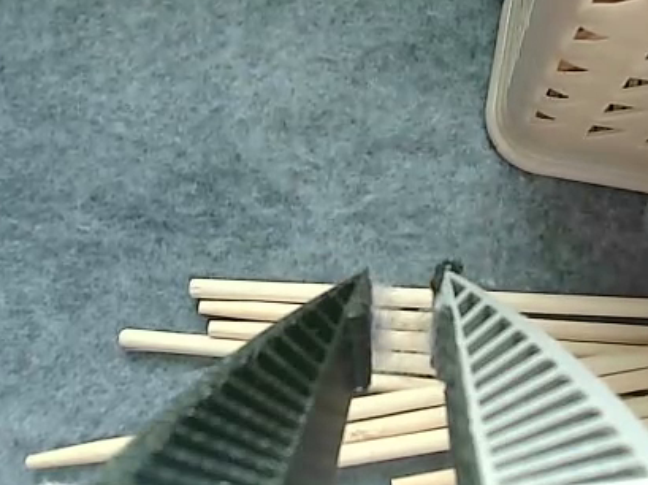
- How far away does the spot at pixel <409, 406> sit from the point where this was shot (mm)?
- Approximately 199 millimetres
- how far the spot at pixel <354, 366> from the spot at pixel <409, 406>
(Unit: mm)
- Approximately 77 millimetres
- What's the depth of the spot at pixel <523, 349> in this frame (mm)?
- Approximately 105 millimetres
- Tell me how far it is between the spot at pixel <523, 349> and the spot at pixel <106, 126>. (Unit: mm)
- Approximately 172 millimetres
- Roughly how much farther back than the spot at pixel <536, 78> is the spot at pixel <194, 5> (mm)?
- Approximately 73 millimetres
